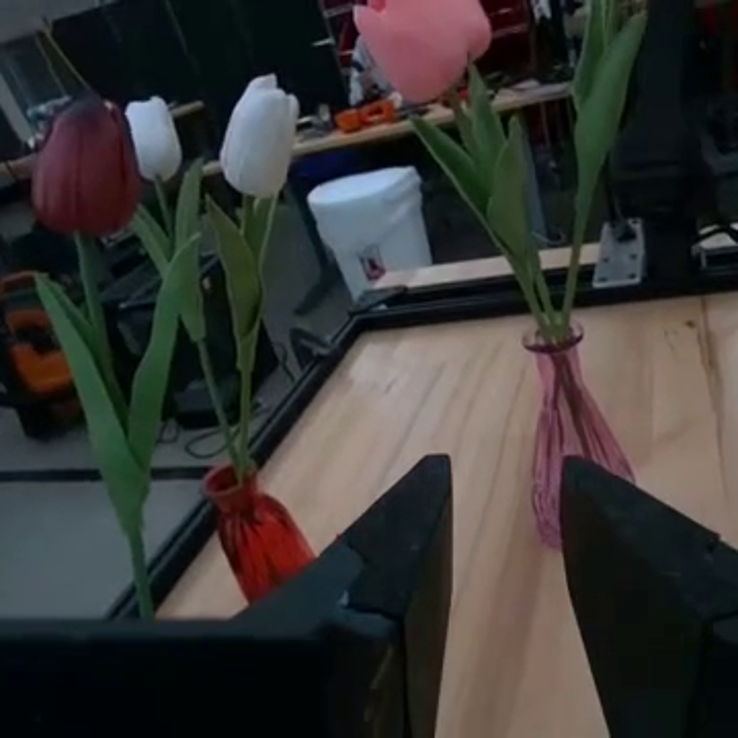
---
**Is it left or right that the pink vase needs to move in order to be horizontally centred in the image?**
Left.

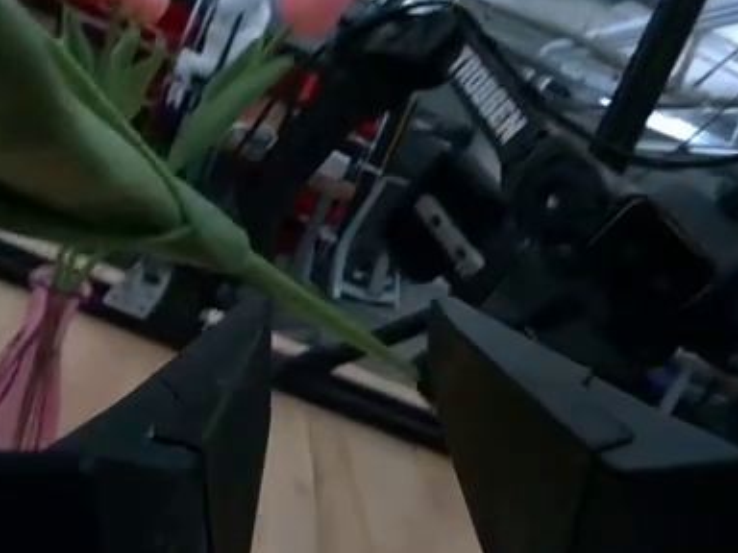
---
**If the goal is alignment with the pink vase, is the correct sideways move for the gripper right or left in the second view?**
Left.

